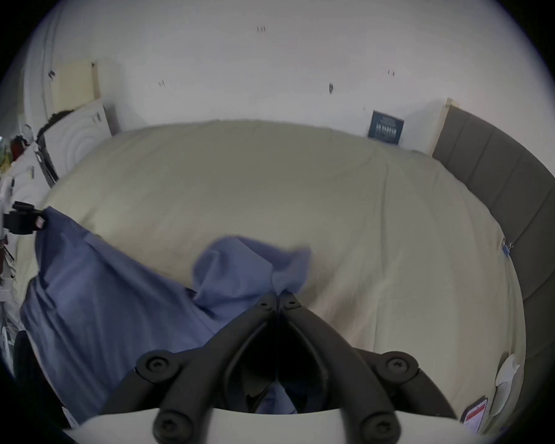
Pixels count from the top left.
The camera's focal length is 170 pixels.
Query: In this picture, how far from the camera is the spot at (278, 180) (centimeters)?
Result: Approximately 33.9 cm
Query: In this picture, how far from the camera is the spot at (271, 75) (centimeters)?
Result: Approximately 62.4 cm
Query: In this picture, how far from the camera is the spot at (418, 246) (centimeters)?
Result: Approximately 22.7 cm
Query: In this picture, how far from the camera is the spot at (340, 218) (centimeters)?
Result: Approximately 26.9 cm
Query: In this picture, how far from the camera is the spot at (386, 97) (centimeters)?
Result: Approximately 57.1 cm
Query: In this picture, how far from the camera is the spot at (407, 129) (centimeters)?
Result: Approximately 63.8 cm
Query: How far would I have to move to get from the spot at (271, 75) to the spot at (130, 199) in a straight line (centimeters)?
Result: Approximately 77.3 cm
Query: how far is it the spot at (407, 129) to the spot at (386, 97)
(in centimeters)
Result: Approximately 20.1 cm
